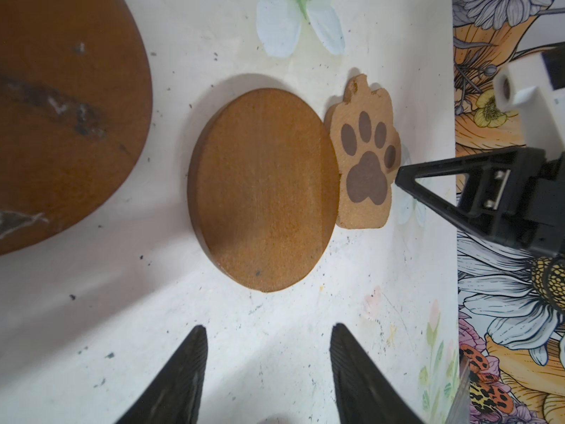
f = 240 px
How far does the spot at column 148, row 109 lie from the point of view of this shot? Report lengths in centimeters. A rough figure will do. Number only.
9
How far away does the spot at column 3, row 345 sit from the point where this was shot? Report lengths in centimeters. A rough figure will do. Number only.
8
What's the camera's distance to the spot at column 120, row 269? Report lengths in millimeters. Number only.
96
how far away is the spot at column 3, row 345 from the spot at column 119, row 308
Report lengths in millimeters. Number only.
33
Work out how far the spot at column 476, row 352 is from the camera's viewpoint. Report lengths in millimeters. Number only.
541
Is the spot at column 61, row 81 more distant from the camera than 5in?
no
